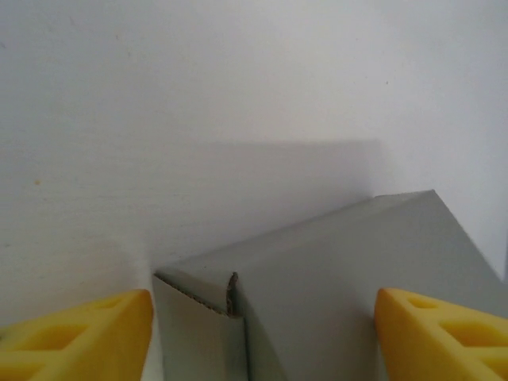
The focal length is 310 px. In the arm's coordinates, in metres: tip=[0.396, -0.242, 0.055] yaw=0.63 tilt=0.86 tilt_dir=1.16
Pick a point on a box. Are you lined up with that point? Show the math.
Box: pixel (333, 270)
Spot straight below the gripper: (257, 305)
Offset right in the picture: about 0.020 m
Offset up in the picture: about 0.010 m
Picture right, in the arm's axes = (cos(yaw), sin(yaw)) = (cos(0.63), sin(0.63)) = (0.808, 0.589)
Picture up, in the arm's axes = (-sin(yaw), cos(yaw)) = (-0.589, 0.808)
Move = offset right * picture right + offset up * picture up = 0.020 * (0.808, 0.589) + 0.010 * (-0.589, 0.808) = (0.010, 0.020) m
Target = tip + move = (0.396, -0.242) + (0.010, 0.020) = (0.406, -0.222) m
Length of the move = sqrt(0.010^2 + 0.020^2) = 0.022 m
Lined up (within 0.02 m)? 0.022 >= 0.02, so no
